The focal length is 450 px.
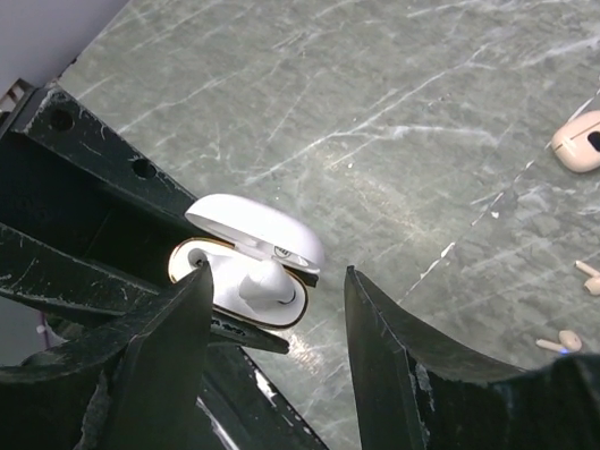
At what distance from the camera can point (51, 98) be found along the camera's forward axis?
0.501 feet

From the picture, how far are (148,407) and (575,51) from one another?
0.484 metres

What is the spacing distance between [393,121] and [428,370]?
40.7 centimetres

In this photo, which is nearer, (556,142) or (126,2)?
(556,142)

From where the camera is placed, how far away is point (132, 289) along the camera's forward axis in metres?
0.162

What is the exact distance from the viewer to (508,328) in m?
0.381

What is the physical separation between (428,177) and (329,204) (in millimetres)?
98

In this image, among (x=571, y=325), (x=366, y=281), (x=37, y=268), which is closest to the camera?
(x=366, y=281)

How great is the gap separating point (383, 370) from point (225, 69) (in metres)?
0.490

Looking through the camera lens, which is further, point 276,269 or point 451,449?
point 276,269

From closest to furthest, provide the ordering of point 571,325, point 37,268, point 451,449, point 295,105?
point 451,449 → point 37,268 → point 571,325 → point 295,105

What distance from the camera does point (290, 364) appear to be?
1.379 feet

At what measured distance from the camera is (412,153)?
0.436 m

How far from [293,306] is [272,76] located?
386mm

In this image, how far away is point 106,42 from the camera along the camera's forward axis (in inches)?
22.51

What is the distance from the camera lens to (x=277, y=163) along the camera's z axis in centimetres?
47.0

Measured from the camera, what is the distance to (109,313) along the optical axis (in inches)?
6.24

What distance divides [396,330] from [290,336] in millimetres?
347

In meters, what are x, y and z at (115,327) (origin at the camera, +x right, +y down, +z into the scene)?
(-0.039, 0.022, 0.094)

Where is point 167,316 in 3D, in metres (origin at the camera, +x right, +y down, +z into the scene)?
(-0.030, 0.020, 0.099)

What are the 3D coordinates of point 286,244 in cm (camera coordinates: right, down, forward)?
(-0.5, 0.7, 15.3)

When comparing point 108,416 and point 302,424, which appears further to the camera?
point 302,424

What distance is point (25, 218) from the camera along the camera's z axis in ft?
0.532
